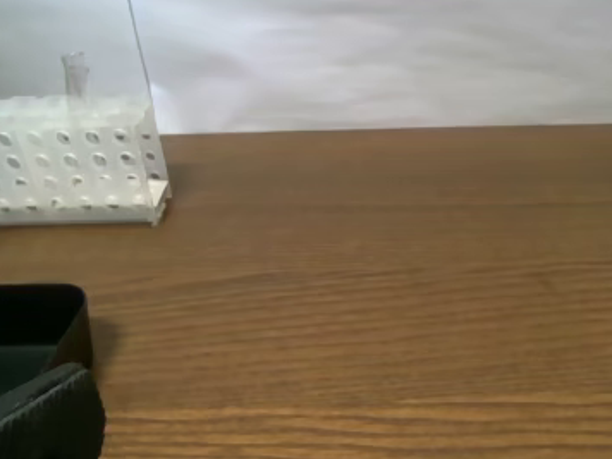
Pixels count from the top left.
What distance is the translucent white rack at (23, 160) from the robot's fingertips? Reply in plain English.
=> Roughly 44.7 cm.
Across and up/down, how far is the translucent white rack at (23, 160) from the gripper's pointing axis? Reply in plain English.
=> The gripper should go 28.1 cm to the left and 9.0 cm down.
